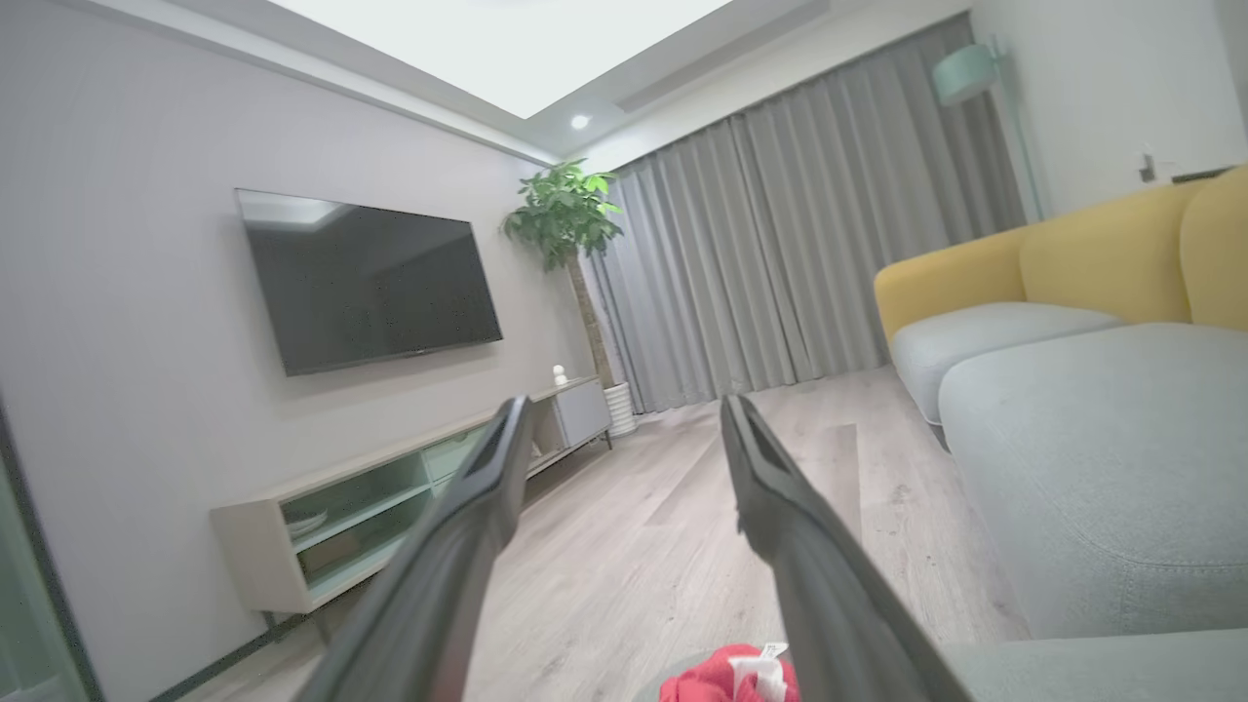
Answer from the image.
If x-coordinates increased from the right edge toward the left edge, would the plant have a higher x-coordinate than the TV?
no

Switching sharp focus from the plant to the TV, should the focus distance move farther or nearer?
nearer

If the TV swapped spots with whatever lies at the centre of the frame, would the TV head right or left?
right

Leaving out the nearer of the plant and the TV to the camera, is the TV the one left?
no

